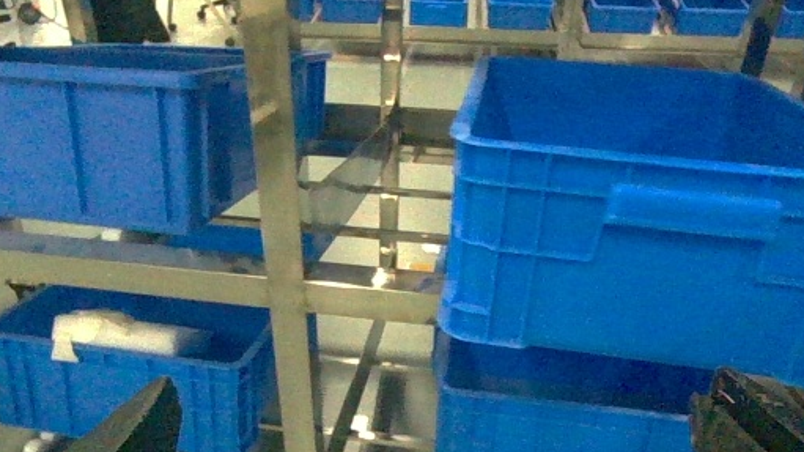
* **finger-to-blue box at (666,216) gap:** 13.9 inches
